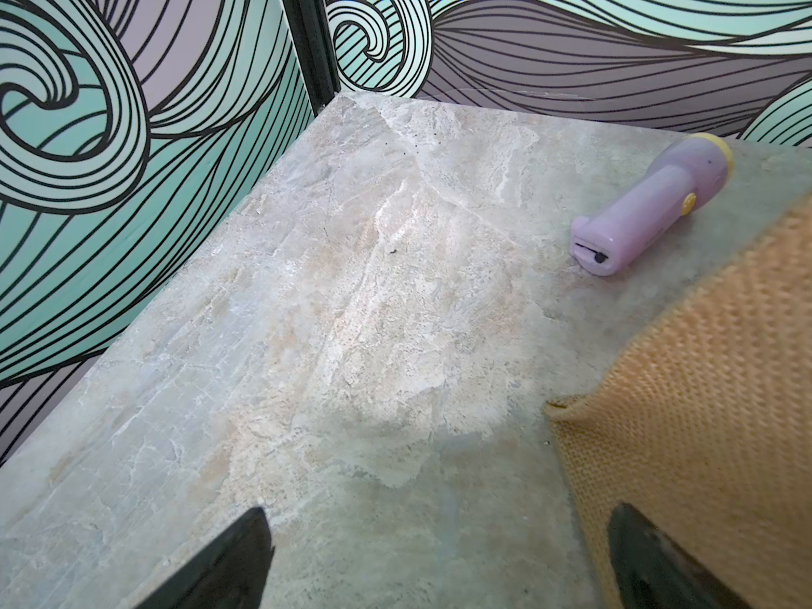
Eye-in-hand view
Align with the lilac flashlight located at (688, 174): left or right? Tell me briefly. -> The lilac flashlight? right.
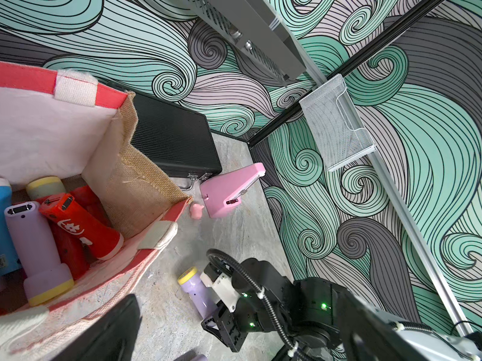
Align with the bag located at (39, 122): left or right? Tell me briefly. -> The bag? left.
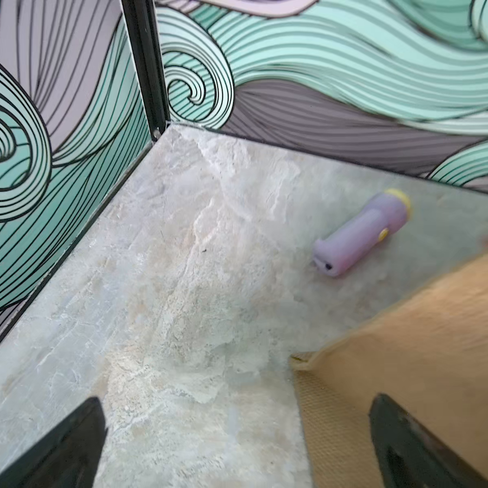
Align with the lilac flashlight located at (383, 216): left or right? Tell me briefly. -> The lilac flashlight? right.
